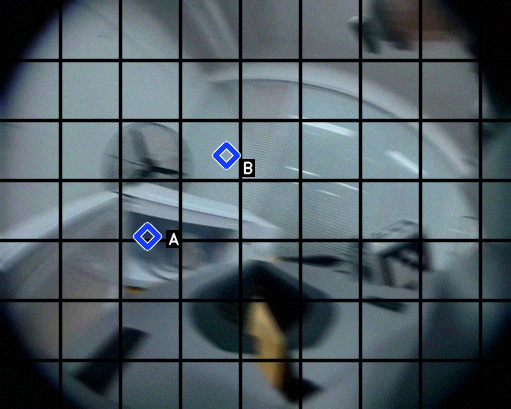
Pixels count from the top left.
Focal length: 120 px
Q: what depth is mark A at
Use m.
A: 0.368 m
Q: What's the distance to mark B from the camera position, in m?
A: 1.066 m
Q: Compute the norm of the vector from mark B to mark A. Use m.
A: 0.923 m
